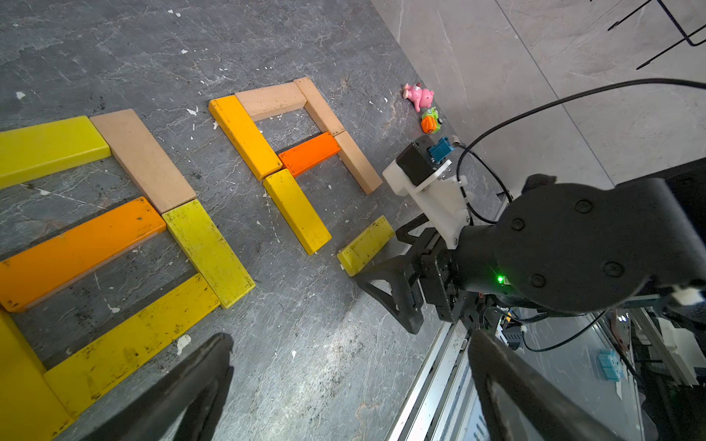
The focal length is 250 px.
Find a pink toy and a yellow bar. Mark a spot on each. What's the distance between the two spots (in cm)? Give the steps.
Pink toy: pixel (420, 95), depth ≈ 50.7 cm
Yellow bar: pixel (84, 377), depth ≈ 14.8 cm
Offset in the image plane ≈ 43.5 cm
Depth offset = 50.7 - 14.8 = 35.9 cm
Total distance = √(offset in the image plane² + depth offset²) = √(43.5² + 35.9²) = 56.4 cm
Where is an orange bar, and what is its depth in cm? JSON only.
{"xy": [312, 152], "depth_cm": 30.8}
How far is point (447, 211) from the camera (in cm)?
22.5
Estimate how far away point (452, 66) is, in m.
0.607
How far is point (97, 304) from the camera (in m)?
0.171
